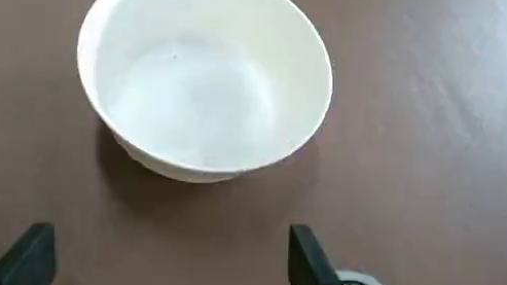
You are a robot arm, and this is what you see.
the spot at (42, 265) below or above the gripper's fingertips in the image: below
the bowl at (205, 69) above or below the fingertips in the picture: above
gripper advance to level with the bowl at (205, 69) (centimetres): 8.7
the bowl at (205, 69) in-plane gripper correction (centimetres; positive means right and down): [+1.3, -5.8]
